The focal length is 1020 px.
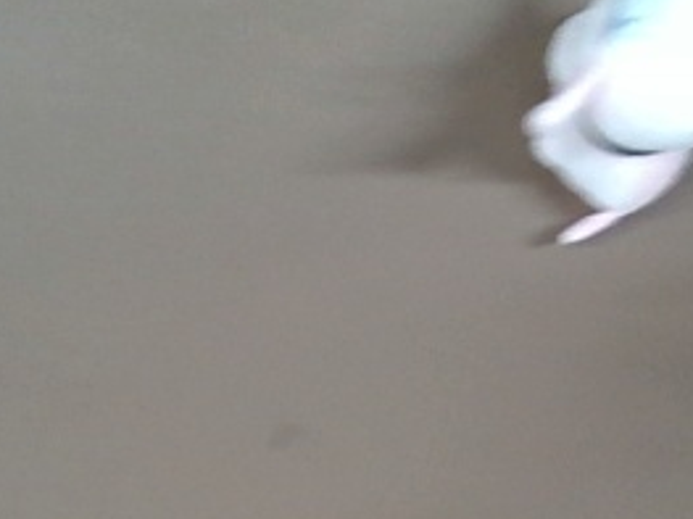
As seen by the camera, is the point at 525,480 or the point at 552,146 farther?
the point at 525,480

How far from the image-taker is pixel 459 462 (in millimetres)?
684

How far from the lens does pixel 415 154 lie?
26.05 inches

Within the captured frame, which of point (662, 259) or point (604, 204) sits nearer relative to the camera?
point (604, 204)

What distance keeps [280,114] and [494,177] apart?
0.460 ft

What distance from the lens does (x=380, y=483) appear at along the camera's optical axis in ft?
2.237

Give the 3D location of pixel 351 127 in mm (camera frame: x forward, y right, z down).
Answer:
(657, 4, -80)

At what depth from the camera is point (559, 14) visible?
0.659 m

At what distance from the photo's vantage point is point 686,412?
0.692 metres

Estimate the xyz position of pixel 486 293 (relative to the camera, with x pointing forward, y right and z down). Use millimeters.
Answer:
(673, 92, 23)

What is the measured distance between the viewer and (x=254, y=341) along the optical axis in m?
0.666

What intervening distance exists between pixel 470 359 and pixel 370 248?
100 mm

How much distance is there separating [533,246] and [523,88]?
0.099 metres

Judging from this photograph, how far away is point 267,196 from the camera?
657 mm

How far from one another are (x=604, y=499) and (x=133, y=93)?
411 mm

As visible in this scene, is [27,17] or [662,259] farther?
[662,259]

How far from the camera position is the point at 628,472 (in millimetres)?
694

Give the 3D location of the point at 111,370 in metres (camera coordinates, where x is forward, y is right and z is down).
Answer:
(0.662, -0.151, 0.072)

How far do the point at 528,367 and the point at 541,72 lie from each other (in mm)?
189

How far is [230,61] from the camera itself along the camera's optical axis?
648 mm

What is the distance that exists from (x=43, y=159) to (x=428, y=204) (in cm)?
24.0
